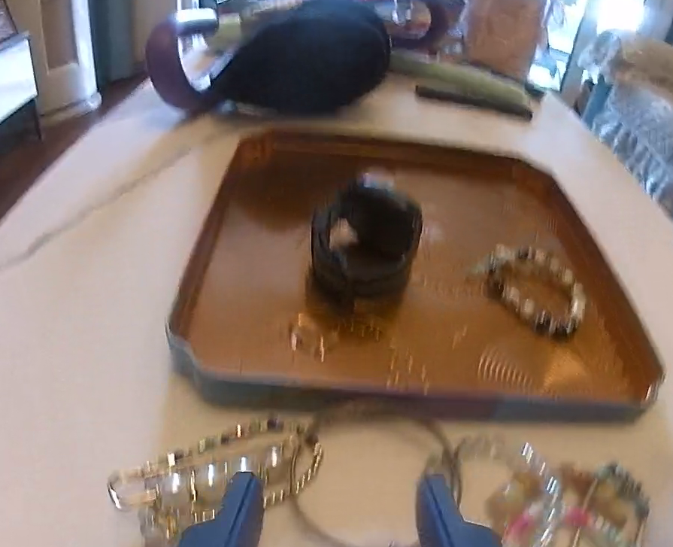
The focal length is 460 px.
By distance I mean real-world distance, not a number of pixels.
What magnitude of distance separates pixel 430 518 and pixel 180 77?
403 mm

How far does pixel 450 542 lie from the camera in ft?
0.247

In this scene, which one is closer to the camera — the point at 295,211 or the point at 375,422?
the point at 375,422

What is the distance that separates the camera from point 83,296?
0.228 meters

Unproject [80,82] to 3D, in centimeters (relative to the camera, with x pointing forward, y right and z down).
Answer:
(149.2, -96.6, -78.8)

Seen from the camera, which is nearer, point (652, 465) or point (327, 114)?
point (652, 465)

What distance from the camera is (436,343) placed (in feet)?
0.730

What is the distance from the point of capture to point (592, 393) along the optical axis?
20.7cm

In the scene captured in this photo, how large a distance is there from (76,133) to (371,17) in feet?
4.590

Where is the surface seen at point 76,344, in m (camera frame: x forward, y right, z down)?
(0.202, -0.129, 0.030)

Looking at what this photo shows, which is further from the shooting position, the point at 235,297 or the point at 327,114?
the point at 327,114

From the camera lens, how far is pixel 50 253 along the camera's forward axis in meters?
0.254

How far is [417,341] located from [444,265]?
0.068m

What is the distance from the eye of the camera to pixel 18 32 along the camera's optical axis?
1145mm

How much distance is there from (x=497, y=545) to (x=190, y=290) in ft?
0.622

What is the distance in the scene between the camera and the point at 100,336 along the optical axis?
0.207 metres

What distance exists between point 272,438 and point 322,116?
1.136ft

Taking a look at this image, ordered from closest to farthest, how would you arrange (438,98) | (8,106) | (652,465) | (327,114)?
(652,465) < (327,114) < (438,98) < (8,106)

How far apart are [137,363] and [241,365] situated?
5.0 centimetres

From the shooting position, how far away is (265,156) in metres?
0.360

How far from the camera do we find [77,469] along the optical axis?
153 millimetres

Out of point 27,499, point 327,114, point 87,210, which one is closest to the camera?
point 27,499

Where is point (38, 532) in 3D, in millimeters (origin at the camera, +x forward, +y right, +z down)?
(129, -116, 92)
